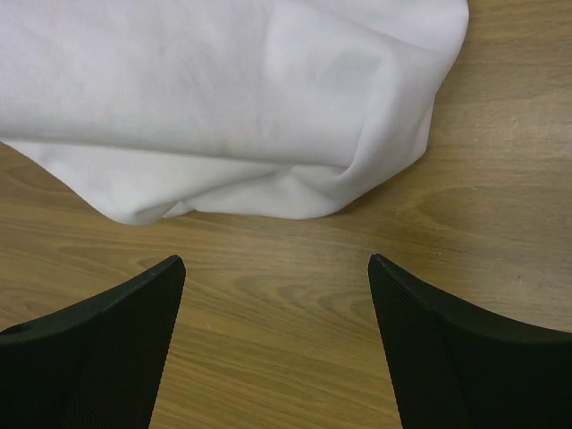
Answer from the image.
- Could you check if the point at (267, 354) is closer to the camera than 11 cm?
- No.
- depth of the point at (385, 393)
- Roughly 22.2 cm.
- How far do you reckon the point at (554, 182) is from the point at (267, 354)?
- Around 20.4 cm, point to point.
